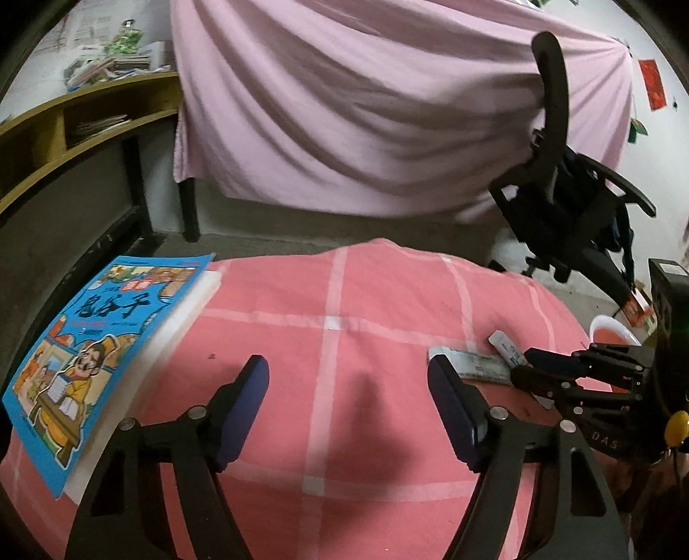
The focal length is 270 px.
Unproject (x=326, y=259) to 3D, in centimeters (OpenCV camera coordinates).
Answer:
(-1.5, -2.5, 21.1)

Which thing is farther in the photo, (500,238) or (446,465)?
(500,238)

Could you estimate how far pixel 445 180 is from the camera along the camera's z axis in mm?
805

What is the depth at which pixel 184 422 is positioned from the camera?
0.211 ft

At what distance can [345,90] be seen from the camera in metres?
0.60

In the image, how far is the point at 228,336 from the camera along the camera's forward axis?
0.500ft

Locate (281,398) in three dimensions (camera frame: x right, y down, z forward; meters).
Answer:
(-0.032, 0.055, 0.124)

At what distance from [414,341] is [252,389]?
11.0 centimetres

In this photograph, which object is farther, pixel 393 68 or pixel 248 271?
pixel 393 68

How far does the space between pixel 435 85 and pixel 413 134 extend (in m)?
0.18

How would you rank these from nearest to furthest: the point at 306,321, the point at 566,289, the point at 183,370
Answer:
the point at 183,370 < the point at 306,321 < the point at 566,289

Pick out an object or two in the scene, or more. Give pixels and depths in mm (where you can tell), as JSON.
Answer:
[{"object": "hanging pink sheet", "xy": [366, 108], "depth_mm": 645}, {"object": "blue picture book", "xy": [95, 336]}, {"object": "black office chair", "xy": [573, 207]}, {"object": "wooden shelf desk", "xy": [65, 129]}]

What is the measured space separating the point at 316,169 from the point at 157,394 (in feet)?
2.60

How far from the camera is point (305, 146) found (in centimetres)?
71.9

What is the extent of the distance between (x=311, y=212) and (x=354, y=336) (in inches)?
33.87

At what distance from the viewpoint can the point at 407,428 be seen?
4.76 inches

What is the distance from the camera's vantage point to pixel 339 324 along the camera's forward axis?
16.6cm

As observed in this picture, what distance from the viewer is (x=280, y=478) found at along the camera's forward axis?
9.2 centimetres
